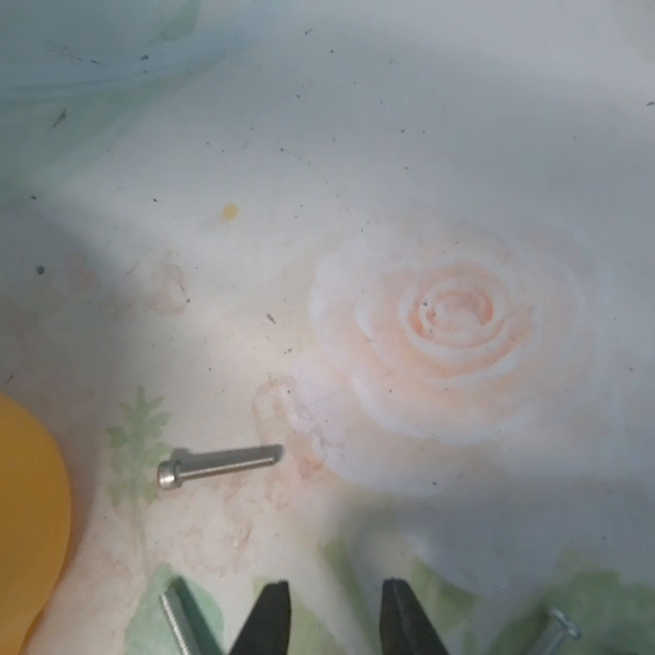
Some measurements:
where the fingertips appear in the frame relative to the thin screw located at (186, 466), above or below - Below
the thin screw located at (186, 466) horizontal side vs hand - Left
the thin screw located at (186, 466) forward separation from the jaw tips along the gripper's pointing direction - 4 cm
